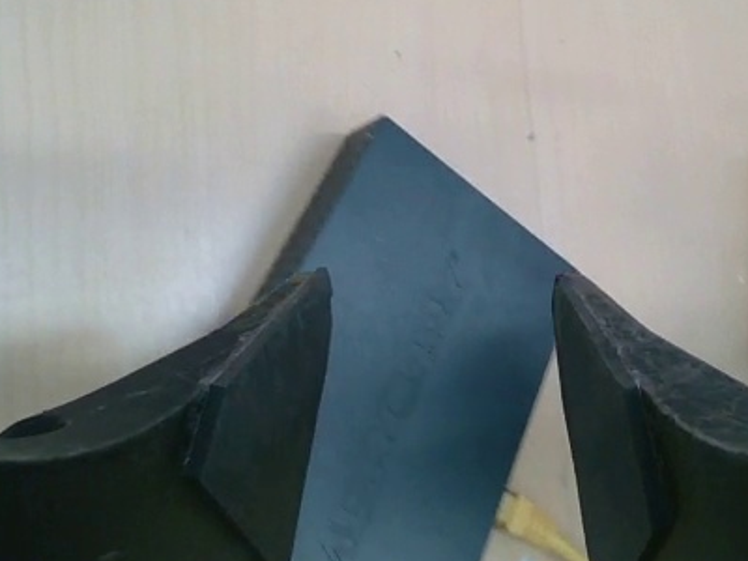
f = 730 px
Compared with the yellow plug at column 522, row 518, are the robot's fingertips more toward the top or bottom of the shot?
top

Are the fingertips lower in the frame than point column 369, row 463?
no

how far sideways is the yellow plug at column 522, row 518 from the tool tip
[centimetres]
right 2.4 centimetres

